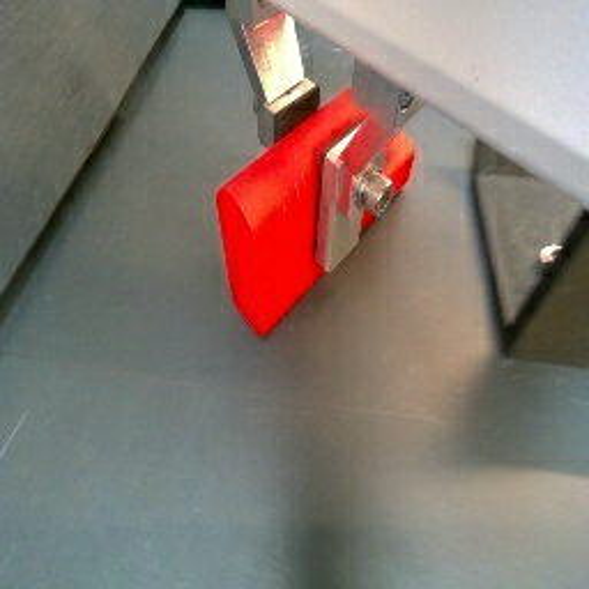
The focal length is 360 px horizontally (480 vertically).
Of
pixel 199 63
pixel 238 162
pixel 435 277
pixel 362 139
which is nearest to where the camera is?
pixel 362 139

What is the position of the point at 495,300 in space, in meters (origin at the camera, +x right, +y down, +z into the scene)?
(0.089, 0.001, 0.153)

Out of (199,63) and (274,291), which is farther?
(199,63)

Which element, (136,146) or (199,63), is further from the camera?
(199,63)

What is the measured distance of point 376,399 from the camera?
13.4cm

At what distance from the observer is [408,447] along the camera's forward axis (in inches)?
4.93

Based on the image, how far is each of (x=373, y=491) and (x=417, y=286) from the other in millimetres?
71

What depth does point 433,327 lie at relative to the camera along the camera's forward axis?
0.484 feet

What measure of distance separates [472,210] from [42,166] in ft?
0.702

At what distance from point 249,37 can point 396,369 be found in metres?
0.103

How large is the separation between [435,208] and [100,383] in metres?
0.164

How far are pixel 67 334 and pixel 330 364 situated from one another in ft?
0.360

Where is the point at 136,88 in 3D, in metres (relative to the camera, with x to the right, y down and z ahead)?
(-0.101, -0.104, 0.239)

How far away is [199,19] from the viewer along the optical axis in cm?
28.8

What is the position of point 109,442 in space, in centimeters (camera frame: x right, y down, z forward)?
(-6.4, 3.9, 12.8)

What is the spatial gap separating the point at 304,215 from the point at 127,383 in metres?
0.084

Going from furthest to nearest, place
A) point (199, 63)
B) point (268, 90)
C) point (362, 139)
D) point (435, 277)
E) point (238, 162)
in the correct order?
point (199, 63) → point (238, 162) → point (435, 277) → point (268, 90) → point (362, 139)

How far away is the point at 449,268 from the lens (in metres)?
0.162

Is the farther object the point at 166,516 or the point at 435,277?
the point at 435,277

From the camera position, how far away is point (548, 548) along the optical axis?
0.110 meters

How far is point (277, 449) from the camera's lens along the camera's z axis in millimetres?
126

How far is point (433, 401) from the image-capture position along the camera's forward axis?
13.3 cm

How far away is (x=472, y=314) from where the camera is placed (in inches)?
5.92
